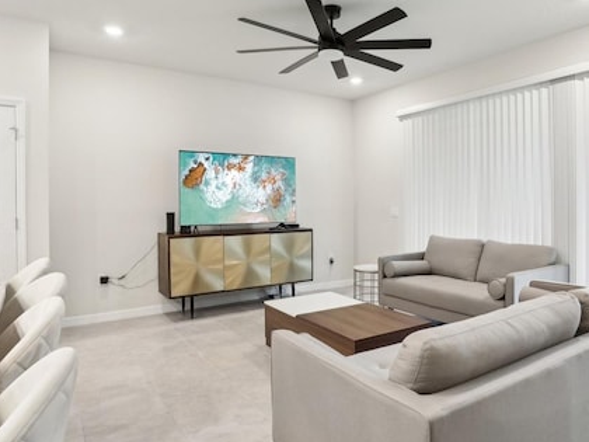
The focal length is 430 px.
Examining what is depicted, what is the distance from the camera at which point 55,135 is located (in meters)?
4.44

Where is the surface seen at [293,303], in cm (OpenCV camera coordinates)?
(1, 68, 358)

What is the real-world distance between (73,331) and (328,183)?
3555 mm

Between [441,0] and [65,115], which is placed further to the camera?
[65,115]

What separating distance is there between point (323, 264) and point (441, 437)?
4.97 metres

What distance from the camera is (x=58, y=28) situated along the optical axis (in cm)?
385

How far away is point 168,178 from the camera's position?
5023 millimetres

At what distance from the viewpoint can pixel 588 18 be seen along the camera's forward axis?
3.32 metres

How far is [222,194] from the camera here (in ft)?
16.6

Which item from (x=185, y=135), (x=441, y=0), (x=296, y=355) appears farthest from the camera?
(x=185, y=135)

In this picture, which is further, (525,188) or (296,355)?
(525,188)

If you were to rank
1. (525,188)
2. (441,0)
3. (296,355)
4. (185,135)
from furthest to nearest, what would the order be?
(185,135) → (525,188) → (441,0) → (296,355)

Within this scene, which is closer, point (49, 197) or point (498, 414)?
point (498, 414)

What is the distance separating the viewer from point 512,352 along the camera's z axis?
4.68 feet

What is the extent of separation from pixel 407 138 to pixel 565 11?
7.60ft

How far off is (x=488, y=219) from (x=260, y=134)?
299cm

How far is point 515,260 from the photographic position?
12.6 ft

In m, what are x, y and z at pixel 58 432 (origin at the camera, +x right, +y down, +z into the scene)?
(-0.49, 0.44, 0.96)

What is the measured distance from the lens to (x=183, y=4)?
3334mm

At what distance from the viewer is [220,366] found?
132 inches

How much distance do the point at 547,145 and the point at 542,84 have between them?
574 mm

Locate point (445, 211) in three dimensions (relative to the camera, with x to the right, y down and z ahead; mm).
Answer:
(1787, -120, 4879)

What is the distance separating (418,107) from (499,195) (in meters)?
1.49
